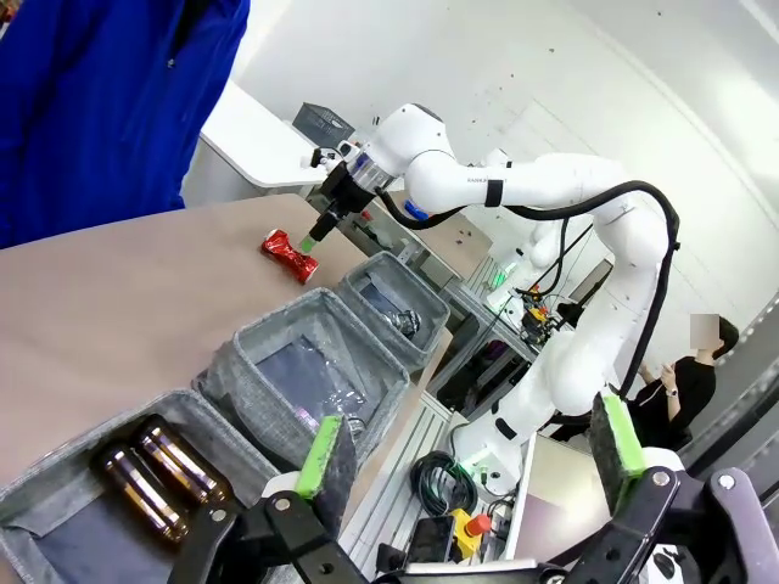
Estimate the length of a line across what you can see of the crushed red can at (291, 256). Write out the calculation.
Real span: about 12.0 cm
Opposite edges: (266, 236), (312, 272)
Span in pixels = sqrt((312 - 266)^2 + (272 - 236)^2) = 58 px
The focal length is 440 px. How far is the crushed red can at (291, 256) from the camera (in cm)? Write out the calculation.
Distance = focal length * real span / span in pixels = 440 * 12.0 / 58 = 91.0 cm
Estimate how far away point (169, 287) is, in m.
0.630
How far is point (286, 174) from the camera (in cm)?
129.4
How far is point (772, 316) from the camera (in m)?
2.431
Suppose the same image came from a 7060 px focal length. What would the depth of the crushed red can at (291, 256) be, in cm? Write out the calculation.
Distance = focal length * real span / span in pixels = 7060 * 12.0 / 58 = 1460.7 cm
